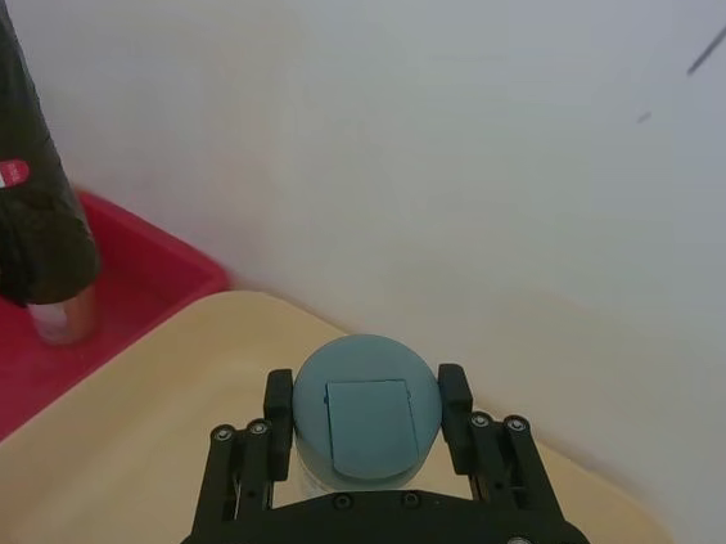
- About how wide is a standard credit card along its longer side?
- About 8.6 centimeters
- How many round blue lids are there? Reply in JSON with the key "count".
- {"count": 1}
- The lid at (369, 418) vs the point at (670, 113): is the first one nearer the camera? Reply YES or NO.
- YES
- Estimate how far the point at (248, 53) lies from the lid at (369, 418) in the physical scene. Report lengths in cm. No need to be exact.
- Approximately 24 centimeters
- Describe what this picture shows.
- A black gripper holds a container with a round blue lid above a pale yellow tray, with a red tray and a dark cylindrical object to the left and a white wall behind.
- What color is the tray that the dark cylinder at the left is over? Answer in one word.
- Red
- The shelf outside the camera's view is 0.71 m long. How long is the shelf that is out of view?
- The shelf is 0.71 m long.
